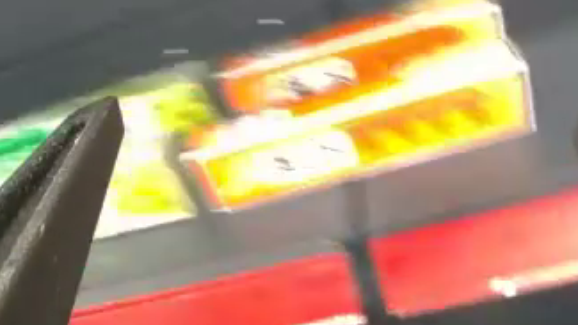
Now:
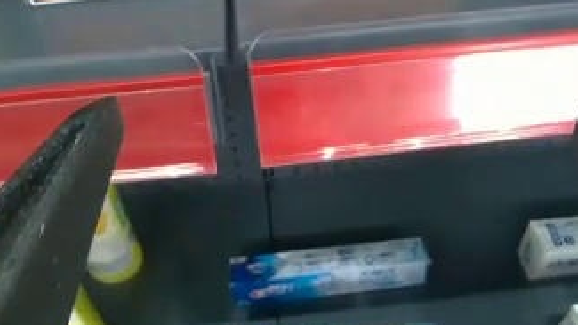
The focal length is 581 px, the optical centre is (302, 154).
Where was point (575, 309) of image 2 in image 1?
out of view
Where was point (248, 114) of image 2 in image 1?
[381, 276]
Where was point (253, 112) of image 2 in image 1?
[385, 275]
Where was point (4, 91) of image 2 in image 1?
[216, 279]
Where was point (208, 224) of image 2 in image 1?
out of view
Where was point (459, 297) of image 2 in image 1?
out of view
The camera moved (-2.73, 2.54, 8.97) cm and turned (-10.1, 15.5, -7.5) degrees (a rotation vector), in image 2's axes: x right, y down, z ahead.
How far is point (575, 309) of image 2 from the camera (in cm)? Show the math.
In image 1: out of view, so can't triangulate
Depth by eye ~ 54.6 cm
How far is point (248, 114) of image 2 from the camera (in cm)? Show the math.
In image 1: (381, 276)
Lens distortion: small
Without the rotation = (381, 276) rotated by (10.1, -15.5, 7.5) degrees = (213, 171)
Disparity in y = 171 - 114 = 57 px
Pixels from centre = 171 - 154 = 17 px
Depth = (focal length * move down - pixels from centre * move ahead) / disparity = (581 * 2.54 - 17 * 8.97) / 57 = (1475.74 - 152.49) / 57 = 1323.25 / 57 = 23.2 cm
